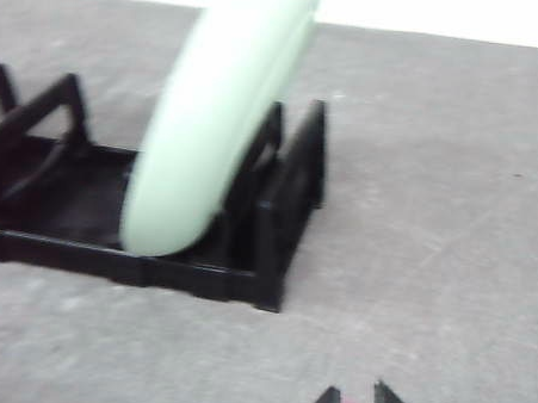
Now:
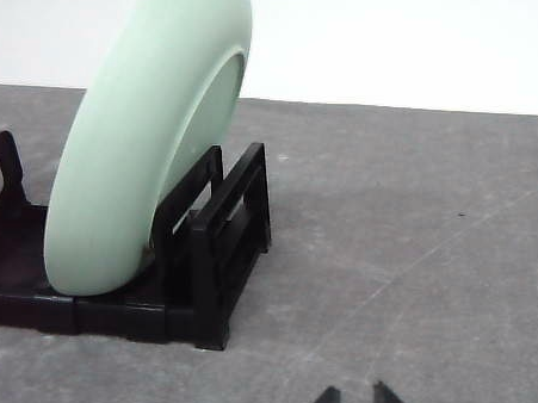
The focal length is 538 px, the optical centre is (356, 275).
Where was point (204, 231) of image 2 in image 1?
[269, 208]
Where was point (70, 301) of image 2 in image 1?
[141, 257]
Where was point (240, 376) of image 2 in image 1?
[295, 340]
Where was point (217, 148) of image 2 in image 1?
[278, 104]
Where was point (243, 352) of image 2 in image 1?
[299, 316]
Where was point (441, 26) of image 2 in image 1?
out of view
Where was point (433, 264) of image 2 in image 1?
[485, 231]
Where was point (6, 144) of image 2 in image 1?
[73, 88]
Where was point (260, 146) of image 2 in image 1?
[320, 103]
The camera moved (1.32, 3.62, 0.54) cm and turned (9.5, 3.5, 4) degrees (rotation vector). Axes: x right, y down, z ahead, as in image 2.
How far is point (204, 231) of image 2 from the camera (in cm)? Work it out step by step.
In image 1: (269, 208)
Lens distortion: small
Without the rotation = (269, 208) rotated by (-9.5, -3.5, -4) degrees = (234, 305)
Parallax in y = 305 - 231 = 74 px
Pixels from centre = 305 - 275 = 30 px
Depth = (focal length * move down - pixels from centre * move ahead) / parallax = (538 * 3.62 - 30 * 0.54) / 74 = (1947.56 - 16.2) / 74 = 1931.36 / 74 = 26.1 cm
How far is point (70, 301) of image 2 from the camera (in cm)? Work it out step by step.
In image 1: (141, 257)
Lens distortion: small
Without the rotation = (141, 257) rotated by (-9.5, -3.5, -4) degrees = (102, 364)
Parallax in y = 364 - 301 = 63 px
Pixels from centre = 364 - 275 = 89 px
Depth = (focal length * move down - pixels from centre * move ahead) / parallax = (538 * 3.62 - 89 * 0.54) / 63 = (1947.56 - 48.06) / 63 = 1899.5 / 63 = 30.2 cm
